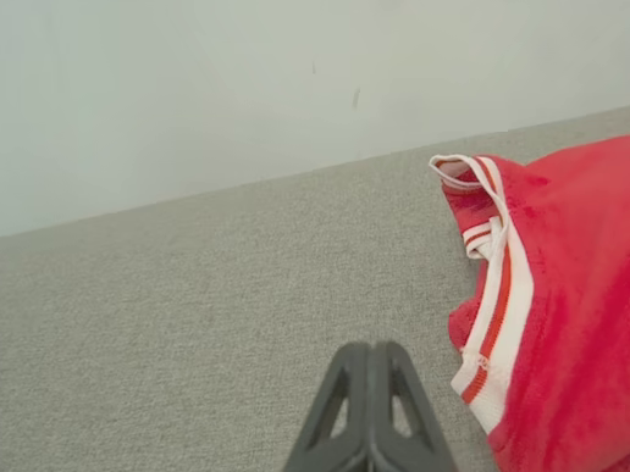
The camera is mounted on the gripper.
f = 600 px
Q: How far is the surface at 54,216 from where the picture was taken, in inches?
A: It's roughly 27.8 inches from the lens.
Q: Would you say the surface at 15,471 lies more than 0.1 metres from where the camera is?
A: yes
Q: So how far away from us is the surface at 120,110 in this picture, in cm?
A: 62.9 centimetres or so.
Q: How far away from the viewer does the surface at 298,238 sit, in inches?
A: That's 13.7 inches.
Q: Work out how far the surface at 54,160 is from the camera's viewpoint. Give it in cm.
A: The camera is 67.0 centimetres from the surface at 54,160.
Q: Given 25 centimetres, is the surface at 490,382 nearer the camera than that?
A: yes
